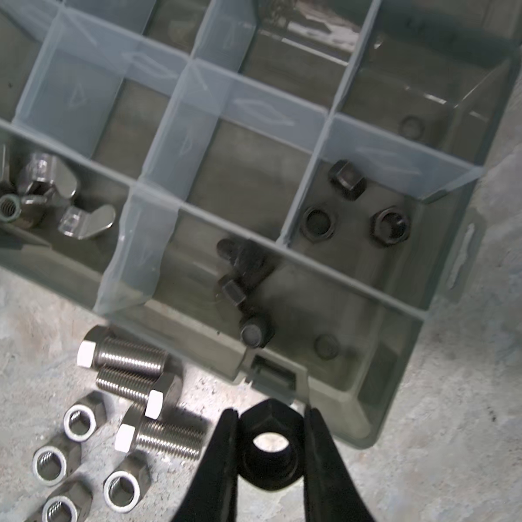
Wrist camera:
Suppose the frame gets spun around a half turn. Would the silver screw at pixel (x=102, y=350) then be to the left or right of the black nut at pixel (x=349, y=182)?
right
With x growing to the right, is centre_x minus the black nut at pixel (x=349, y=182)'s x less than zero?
yes
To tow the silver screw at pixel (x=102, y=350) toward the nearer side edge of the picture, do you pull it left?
yes
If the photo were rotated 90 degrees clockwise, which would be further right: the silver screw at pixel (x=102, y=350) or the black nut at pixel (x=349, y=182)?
the black nut
